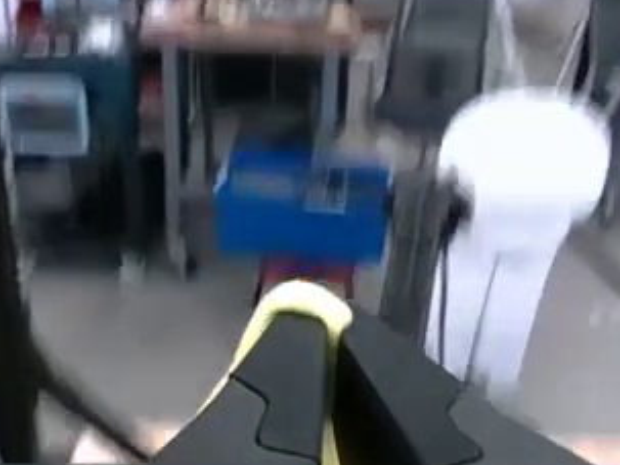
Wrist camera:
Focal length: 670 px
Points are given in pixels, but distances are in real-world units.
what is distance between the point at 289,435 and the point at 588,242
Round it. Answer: 3.2 meters.
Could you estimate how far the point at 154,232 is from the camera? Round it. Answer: 2.8 meters.
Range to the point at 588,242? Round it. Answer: 3.1 meters.
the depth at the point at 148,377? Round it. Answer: 2.1 meters.
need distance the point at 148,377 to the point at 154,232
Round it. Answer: 0.9 meters.
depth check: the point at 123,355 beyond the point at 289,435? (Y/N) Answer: Y.
